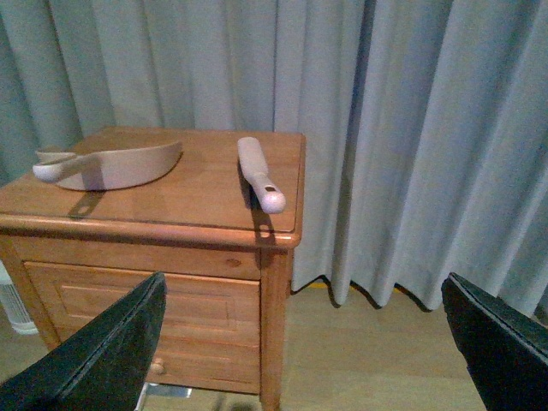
### Depth estimate for point column 194, row 38, please.
1. 125.1cm
2. 70.8cm
2. 70.8cm

### What is the distance between point column 8, row 309 and point column 458, row 318, measured point to point?
1. 103.7cm
2. 283.2cm
3. 468.0cm
4. 171.3cm
1. 103.7cm

### How far back from the lens is point column 8, row 309?
1. 82.6cm
2. 17.8cm
3. 38.4cm
1. 82.6cm

### Between point column 330, row 89 and point column 458, row 318, which is further from where the shot was taken?
1. point column 458, row 318
2. point column 330, row 89
2. point column 330, row 89

### Tell me the distance from the camera to point column 289, row 145.
1. 43.3cm
2. 26.8cm
3. 16.5cm
4. 70.1cm
4. 70.1cm

### What's the camera depth reading for point column 496, row 174?
1. 22.9cm
2. 42.5cm
3. 146.7cm
4. 79.0cm
4. 79.0cm

### Next, the distance between point column 289, row 145 and point column 330, row 89.
1. 81.6cm
2. 17.4cm
3. 29.2cm
4. 48.8cm
2. 17.4cm

### distance camera point column 355, row 70
1. 74.5cm
2. 136.6cm
3. 250.3cm
4. 40.7cm
1. 74.5cm

